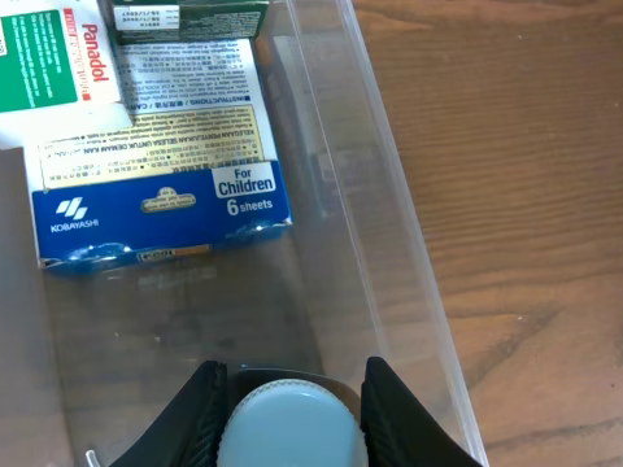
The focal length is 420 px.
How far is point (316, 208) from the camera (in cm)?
21.9
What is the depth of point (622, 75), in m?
0.286
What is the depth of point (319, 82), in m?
0.236
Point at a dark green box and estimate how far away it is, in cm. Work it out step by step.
Location: (151, 20)
Endpoints: (114, 22), (262, 22)
Span in the image = 262 - 114 = 148 px
Physical span ≈ 6.4 cm
Distance from the camera = focal length · physical span / span in the image = 420 · 6.4 / 148 = 18.2 cm
